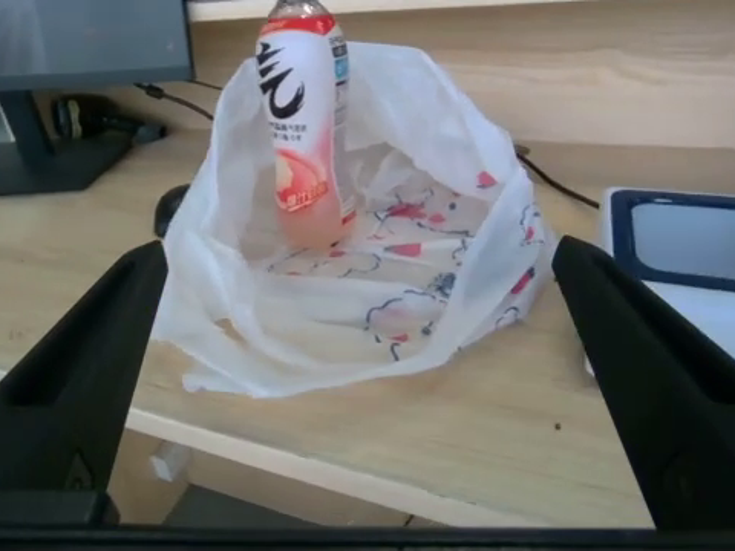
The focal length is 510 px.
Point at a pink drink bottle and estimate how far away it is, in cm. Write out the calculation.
Location: (297, 124)
Opposite edges: (270, 127), (345, 120)
Size in the image = √((345 − 270)² + (127 − 120)²) = 75 px
Actual size ≈ 5.8 cm
Distance from the camera = focal length × actual size ÷ size in the image = 510 × 5.8 ÷ 75 = 39.4 cm
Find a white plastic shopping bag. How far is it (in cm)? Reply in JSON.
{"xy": [454, 291], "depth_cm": 34.1}
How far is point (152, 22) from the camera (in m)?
0.592
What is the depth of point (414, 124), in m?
0.476
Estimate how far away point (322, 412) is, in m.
0.284
